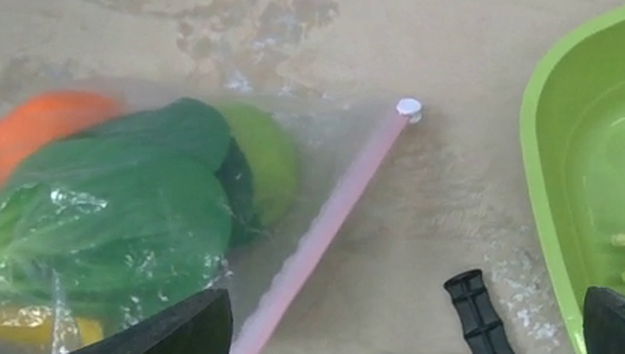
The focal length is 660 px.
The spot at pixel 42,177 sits 32.8 centimeters from the camera.
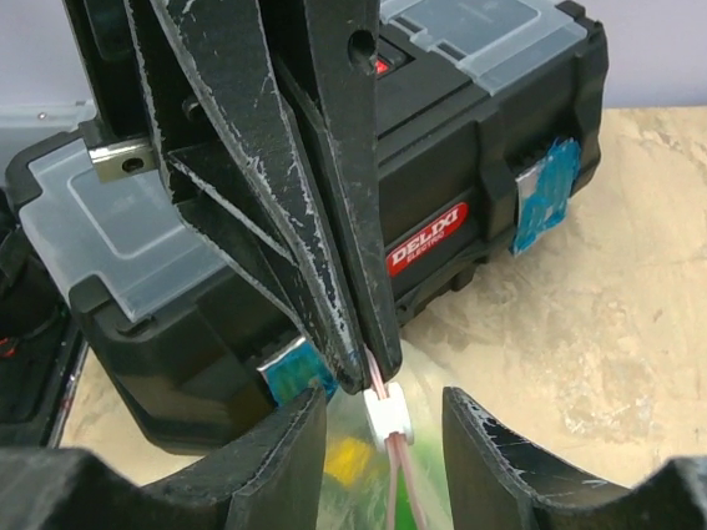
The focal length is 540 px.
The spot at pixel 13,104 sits 68.2 centimeters from the camera.
